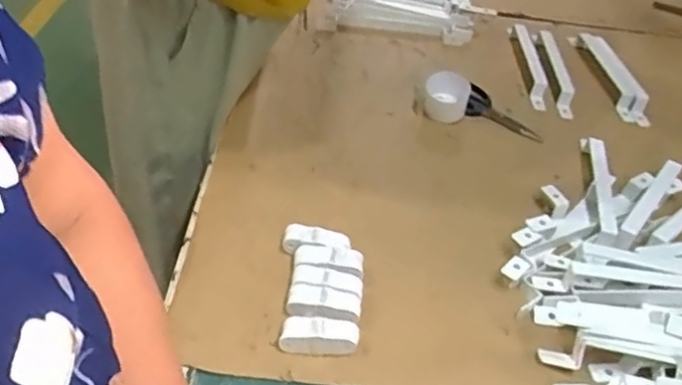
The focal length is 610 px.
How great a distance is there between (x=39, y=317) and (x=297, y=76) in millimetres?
874

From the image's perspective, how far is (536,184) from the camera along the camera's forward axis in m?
0.858

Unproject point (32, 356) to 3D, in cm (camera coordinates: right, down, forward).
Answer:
(-10.5, 5.6, 20.5)

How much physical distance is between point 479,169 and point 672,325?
1.115ft

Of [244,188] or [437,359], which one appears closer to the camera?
[437,359]

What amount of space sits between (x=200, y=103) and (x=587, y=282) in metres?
0.524

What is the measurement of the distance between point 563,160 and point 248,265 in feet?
1.625

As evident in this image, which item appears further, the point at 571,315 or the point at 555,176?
the point at 555,176

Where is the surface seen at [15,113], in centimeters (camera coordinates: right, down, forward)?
(-14.0, -3.4, 26.1)

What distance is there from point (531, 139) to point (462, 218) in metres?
0.222

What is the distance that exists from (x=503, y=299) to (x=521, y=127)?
34.9 cm

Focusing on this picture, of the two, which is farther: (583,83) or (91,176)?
(583,83)

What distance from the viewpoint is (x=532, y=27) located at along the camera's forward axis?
47.10 inches

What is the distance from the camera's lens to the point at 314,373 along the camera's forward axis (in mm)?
601

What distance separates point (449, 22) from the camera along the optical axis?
3.736 ft

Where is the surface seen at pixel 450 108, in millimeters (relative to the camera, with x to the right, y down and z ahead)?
(169, -128, 952)

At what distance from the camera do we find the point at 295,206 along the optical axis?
0.782 metres

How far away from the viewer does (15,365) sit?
198 mm

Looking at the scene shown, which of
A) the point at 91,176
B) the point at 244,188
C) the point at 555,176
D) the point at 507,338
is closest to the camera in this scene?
the point at 91,176

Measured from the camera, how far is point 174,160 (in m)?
0.838

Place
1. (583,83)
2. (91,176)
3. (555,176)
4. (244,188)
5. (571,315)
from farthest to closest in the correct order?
(583,83) > (555,176) > (244,188) > (571,315) > (91,176)

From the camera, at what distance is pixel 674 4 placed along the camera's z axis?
4.335 feet

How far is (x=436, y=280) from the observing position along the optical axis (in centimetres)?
72.3
